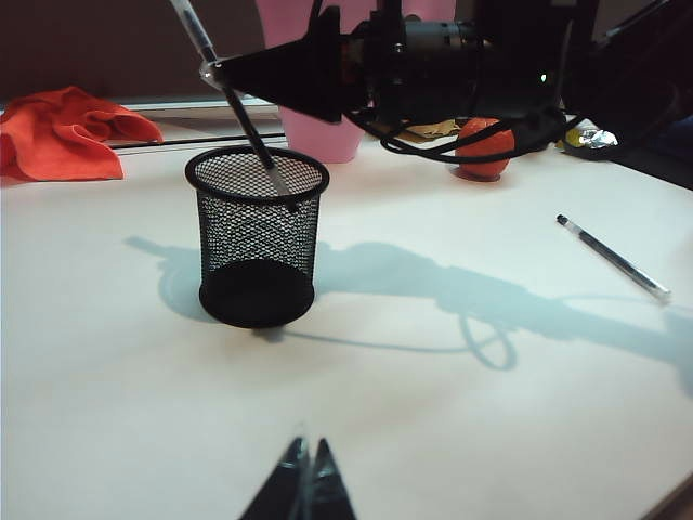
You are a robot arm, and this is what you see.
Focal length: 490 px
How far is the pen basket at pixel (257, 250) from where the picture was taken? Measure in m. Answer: 0.311 m
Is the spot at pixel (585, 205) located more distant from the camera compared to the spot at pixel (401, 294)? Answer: Yes
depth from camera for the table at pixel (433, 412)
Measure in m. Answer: 0.292 m
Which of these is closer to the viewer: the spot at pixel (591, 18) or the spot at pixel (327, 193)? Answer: The spot at pixel (591, 18)
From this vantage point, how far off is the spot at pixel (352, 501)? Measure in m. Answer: 0.240 m
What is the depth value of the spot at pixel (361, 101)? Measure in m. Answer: 0.298 m
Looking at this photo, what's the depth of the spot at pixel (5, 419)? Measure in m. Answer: 0.253 m
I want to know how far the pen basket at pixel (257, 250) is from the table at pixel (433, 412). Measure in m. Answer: 0.146 m
